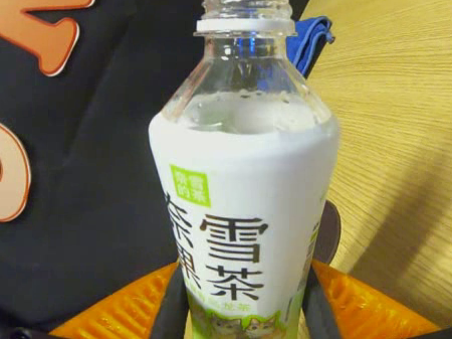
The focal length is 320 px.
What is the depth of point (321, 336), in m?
0.09
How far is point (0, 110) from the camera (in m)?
0.49
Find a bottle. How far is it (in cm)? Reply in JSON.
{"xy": [243, 132], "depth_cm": 7.8}
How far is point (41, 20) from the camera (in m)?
0.47
